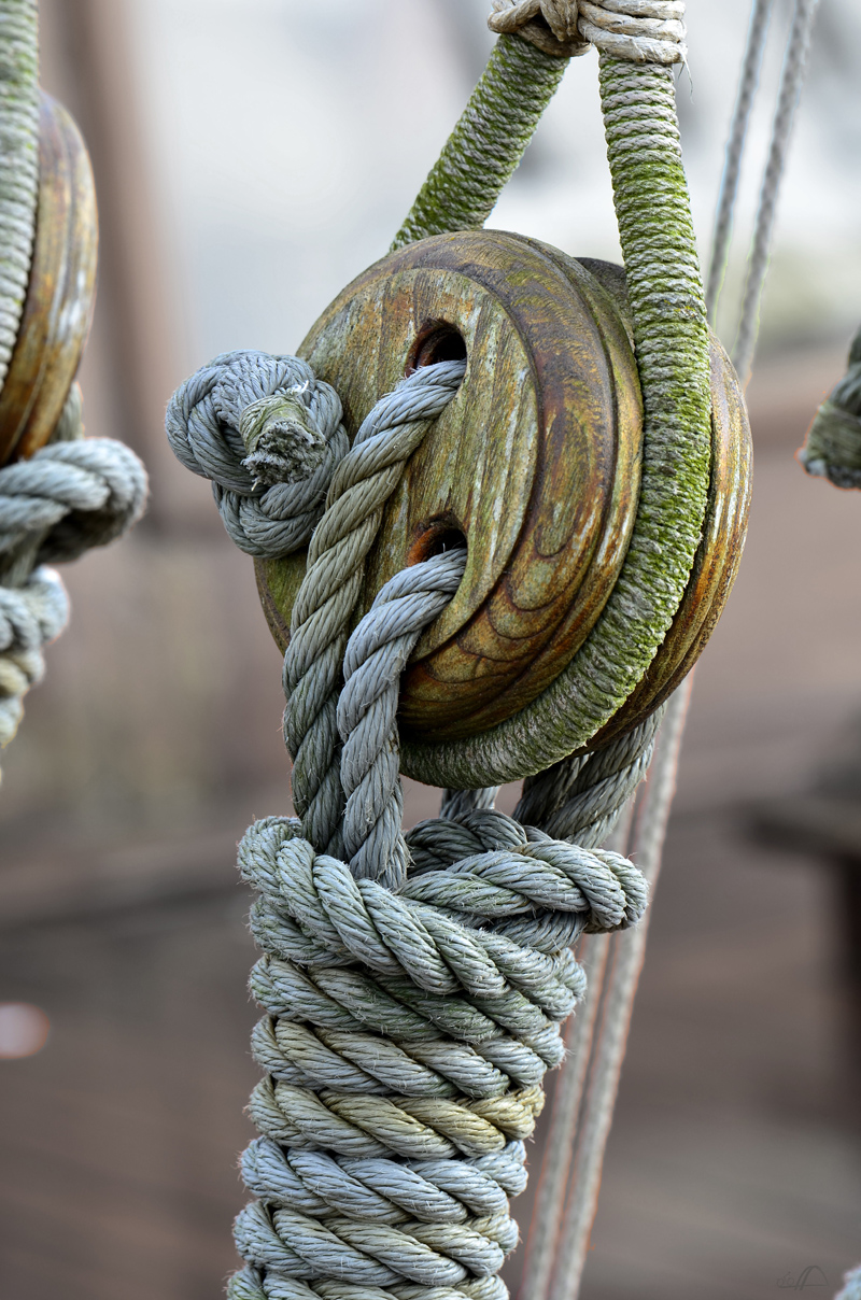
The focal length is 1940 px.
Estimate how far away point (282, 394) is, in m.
0.616
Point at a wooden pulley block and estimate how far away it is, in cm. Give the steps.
Pixel: (513, 472)
Endpoints: (471, 235), (596, 737)
Apparent size = √((596 − 471)² + (737 − 235)²) = 517 px
Real size ≈ 16.0 cm
Distance = focal length × real size ÷ apparent size = 1940 × 16.0 ÷ 517 = 60.0 cm
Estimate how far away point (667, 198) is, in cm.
59.7
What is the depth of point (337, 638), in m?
0.621
